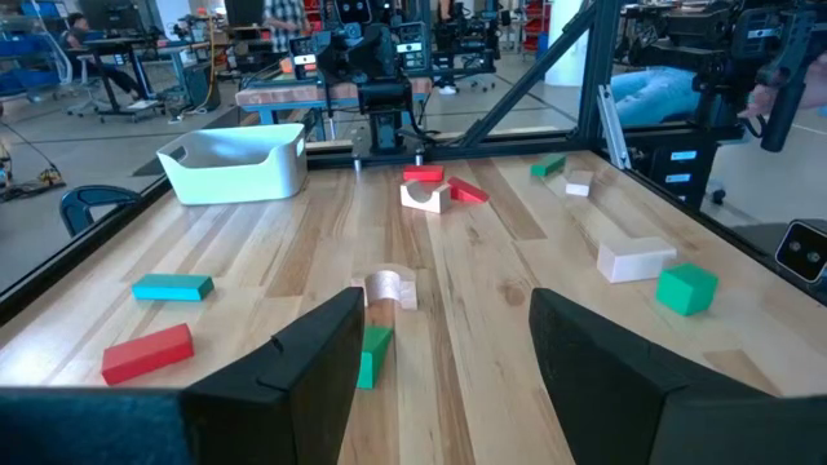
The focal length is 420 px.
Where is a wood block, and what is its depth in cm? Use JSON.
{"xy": [633, 258], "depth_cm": 38.8}
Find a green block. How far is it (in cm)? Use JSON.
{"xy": [688, 283], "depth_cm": 34.3}
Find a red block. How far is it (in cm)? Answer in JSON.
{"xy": [159, 349], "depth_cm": 32.8}
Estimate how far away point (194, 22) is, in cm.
398.0
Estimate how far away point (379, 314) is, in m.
0.38
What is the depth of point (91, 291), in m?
0.43
